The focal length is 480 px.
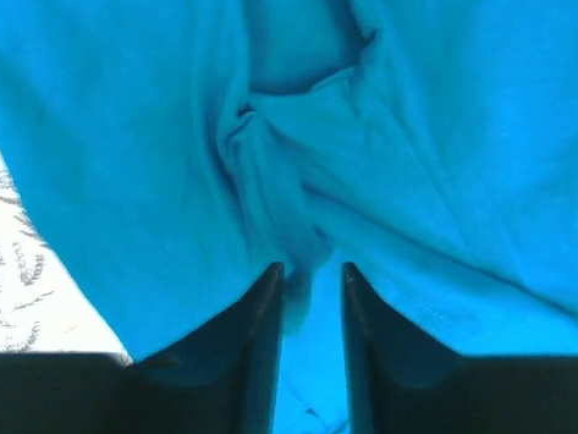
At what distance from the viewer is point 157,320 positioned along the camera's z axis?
21.3cm

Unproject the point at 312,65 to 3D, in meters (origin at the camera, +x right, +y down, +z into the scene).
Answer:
(0.007, -0.047, 0.148)

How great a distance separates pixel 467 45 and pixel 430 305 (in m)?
0.10

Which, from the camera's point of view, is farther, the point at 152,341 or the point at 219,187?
the point at 152,341

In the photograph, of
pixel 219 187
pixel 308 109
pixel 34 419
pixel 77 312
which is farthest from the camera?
pixel 77 312

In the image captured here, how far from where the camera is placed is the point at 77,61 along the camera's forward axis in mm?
151

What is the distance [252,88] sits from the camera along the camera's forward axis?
0.15 m

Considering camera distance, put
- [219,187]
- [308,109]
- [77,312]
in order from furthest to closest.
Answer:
[77,312] > [219,187] > [308,109]

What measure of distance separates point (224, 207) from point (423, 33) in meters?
0.09

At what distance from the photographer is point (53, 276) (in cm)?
20.8

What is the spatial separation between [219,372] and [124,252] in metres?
0.14

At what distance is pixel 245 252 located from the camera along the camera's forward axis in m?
0.19

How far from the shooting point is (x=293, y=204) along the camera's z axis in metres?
0.17

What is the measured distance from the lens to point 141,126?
163 millimetres

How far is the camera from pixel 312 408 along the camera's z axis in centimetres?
24.3

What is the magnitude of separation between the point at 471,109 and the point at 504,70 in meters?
0.01

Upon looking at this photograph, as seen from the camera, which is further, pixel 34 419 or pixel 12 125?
pixel 12 125

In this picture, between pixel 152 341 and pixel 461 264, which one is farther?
pixel 152 341

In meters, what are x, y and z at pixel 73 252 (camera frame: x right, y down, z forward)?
(-0.085, 0.014, 0.195)

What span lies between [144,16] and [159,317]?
0.12 meters

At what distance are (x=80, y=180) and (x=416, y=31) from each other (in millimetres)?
125

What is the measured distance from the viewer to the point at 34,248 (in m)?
0.20

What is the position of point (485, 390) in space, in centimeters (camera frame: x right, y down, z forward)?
(1.5, 1.3, 3.6)
